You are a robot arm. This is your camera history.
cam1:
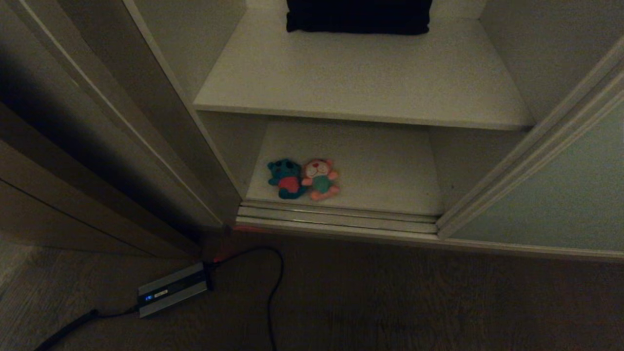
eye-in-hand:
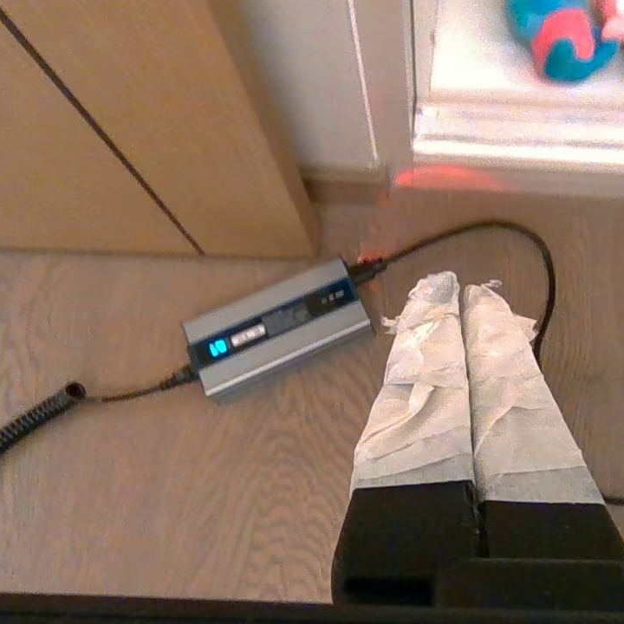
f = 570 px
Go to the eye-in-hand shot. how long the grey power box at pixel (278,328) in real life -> 0.222 m
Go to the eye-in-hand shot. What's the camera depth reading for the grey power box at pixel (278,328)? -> 0.703 m
